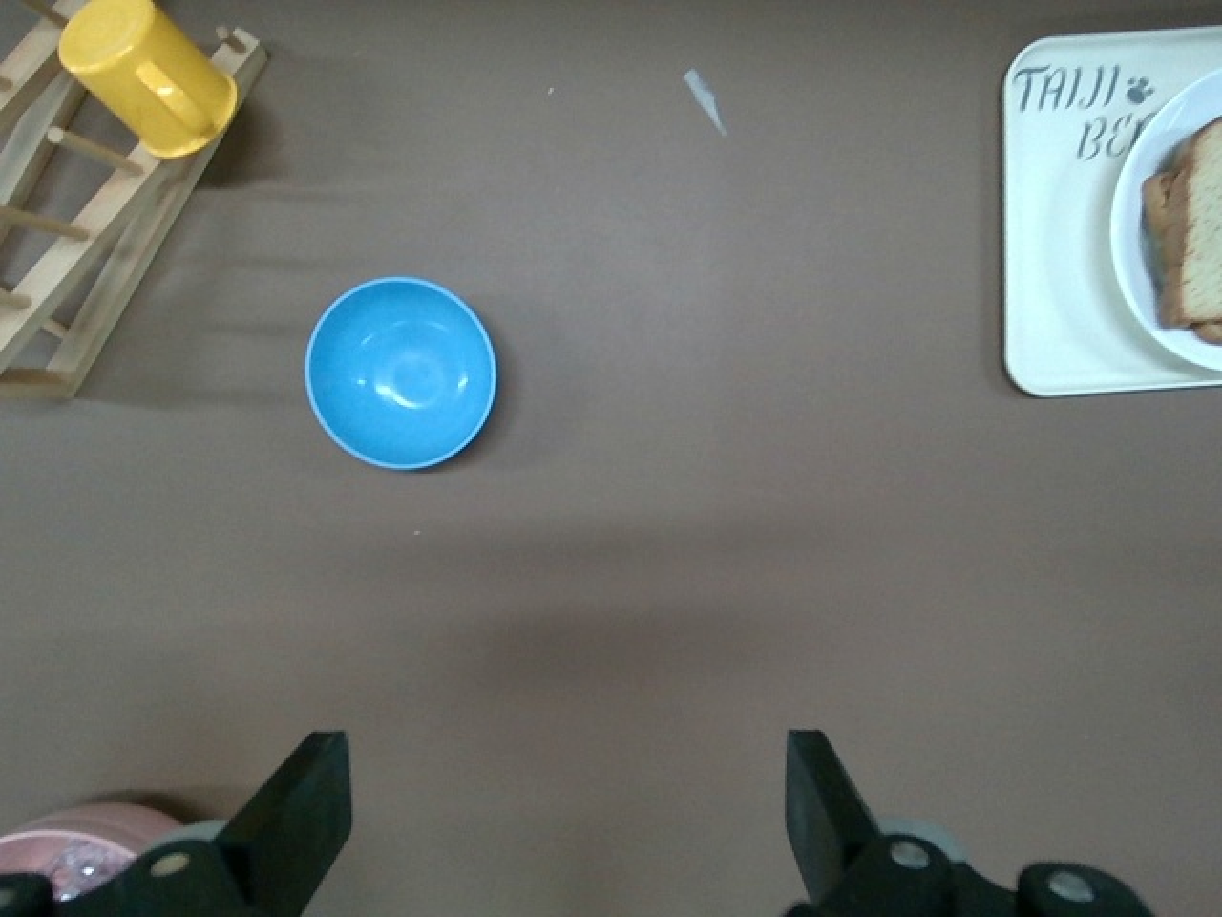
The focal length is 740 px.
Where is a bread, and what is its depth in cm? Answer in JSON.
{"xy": [1194, 249], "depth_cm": 51.5}
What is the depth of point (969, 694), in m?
0.606
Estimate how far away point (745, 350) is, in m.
0.574
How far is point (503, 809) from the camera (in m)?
0.613
